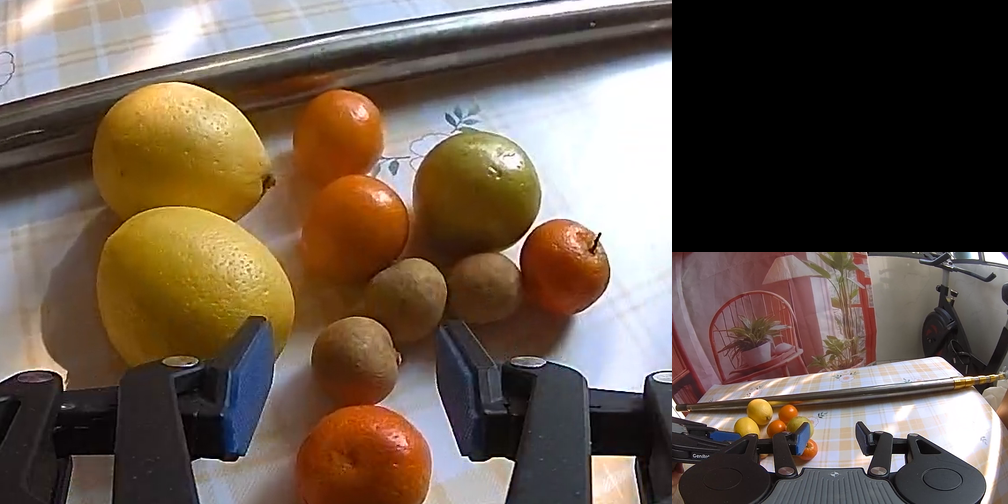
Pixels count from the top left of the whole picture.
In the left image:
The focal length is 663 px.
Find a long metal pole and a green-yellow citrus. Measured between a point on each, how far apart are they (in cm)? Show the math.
Long metal pole: at (364, 49), depth: about 28.8 cm
Green-yellow citrus: at (476, 191), depth: about 23.1 cm
Difference in the image plane: about 7.3 cm
Depth difference = 28.8 - 23.1 = 5.7 cm
Straight-line distance = sqrt(difference in the image plane^2 + depth difference^2) = sqrt(7.3^2 + 5.7^2) = 9.3 cm
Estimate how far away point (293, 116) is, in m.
0.288
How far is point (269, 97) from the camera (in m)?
0.276
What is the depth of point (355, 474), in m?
0.167
